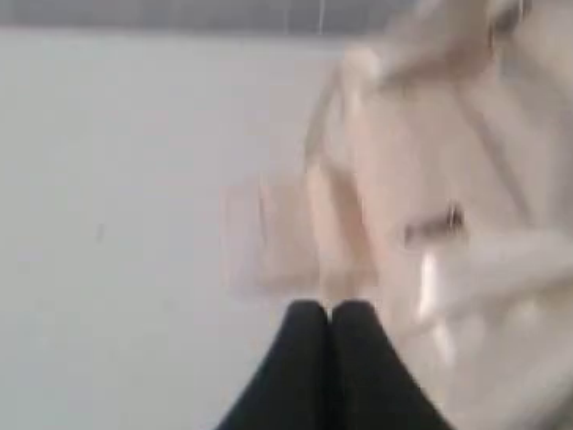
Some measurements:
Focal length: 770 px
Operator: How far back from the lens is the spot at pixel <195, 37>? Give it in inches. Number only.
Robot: 27.4
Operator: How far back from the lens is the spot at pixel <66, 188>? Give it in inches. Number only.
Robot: 21.2
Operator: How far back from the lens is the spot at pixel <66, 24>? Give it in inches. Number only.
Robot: 27.6
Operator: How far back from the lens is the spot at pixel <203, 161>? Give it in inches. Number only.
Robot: 22.4
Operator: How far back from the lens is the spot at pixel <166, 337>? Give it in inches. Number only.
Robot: 17.8
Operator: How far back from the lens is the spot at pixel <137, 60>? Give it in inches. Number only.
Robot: 26.0
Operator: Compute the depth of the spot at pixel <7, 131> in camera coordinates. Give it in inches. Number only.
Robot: 22.8
